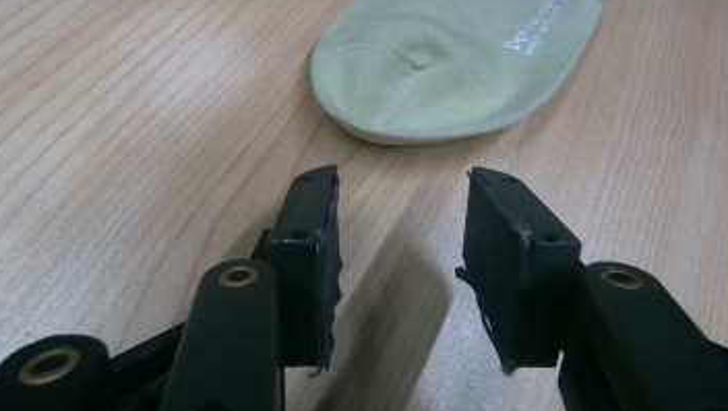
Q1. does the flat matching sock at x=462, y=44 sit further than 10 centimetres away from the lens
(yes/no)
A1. yes

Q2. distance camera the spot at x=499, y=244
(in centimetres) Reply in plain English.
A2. Seen from the camera, the spot at x=499, y=244 lies at a depth of 7.9 centimetres.

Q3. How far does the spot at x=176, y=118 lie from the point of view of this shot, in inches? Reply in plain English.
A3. The distance from the camera to the spot at x=176, y=118 is 4.7 inches.

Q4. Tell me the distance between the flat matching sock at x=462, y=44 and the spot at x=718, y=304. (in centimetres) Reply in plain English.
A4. Taking depth into account, the flat matching sock at x=462, y=44 and the spot at x=718, y=304 are 10.6 centimetres apart.

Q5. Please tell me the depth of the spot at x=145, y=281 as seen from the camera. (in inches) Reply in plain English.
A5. The range from the camera to the spot at x=145, y=281 is 4.0 inches.

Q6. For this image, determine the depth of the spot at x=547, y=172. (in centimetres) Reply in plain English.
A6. The camera is separated from the spot at x=547, y=172 by 13.6 centimetres.

